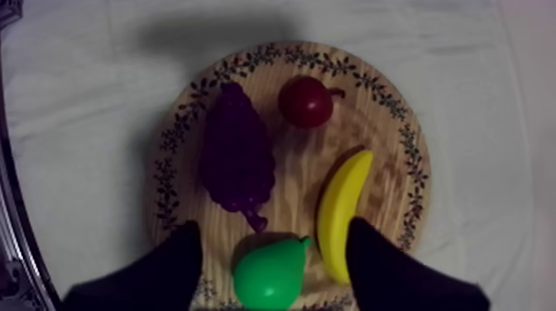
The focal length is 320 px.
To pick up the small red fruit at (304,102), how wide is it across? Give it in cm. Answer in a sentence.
The real-world width of the small red fruit at (304,102) is close to 5.4 cm.

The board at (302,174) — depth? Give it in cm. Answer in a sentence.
In camera coordinates, the board at (302,174) has a depth of 32.1 cm.

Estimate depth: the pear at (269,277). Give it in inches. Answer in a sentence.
From where the picture was taken, the pear at (269,277) is about 10.4 in away.

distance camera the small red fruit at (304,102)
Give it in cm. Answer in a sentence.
The distance from the camera to the small red fruit at (304,102) is 28.2 cm.

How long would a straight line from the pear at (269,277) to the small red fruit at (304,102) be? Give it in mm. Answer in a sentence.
The direct distance between the pear at (269,277) and the small red fruit at (304,102) works out to 157 mm.

